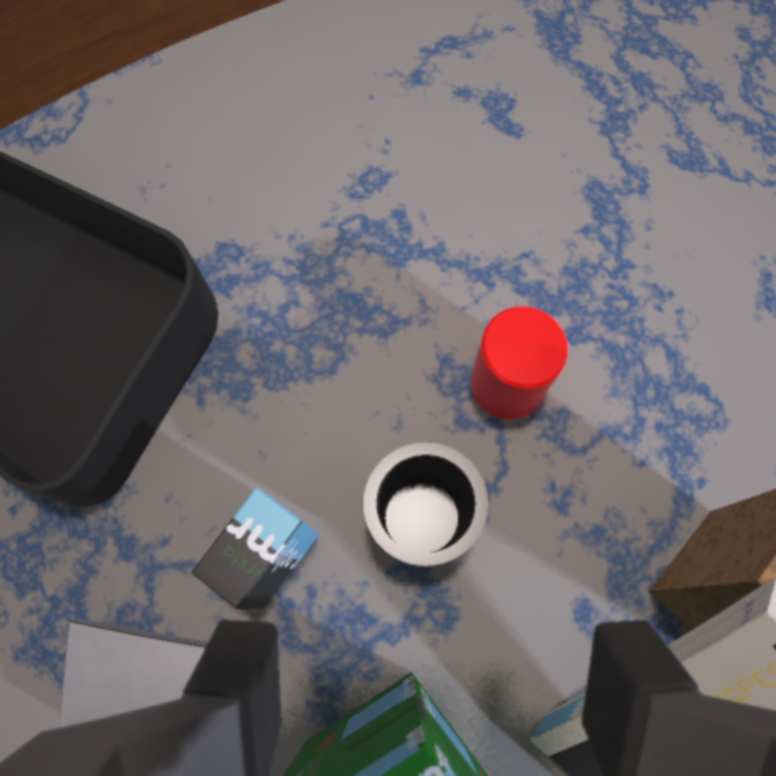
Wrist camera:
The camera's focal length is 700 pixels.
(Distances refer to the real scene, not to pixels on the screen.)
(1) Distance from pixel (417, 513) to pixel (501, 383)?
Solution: 3 inches
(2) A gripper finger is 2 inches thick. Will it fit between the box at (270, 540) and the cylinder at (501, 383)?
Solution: Yes
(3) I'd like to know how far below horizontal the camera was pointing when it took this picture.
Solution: 73 deg
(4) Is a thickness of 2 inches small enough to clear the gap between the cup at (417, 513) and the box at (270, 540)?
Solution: No
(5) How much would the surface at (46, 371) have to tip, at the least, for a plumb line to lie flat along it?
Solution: 90 deg
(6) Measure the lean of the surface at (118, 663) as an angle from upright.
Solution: 90 deg
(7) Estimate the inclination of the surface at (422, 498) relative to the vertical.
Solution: 90 deg
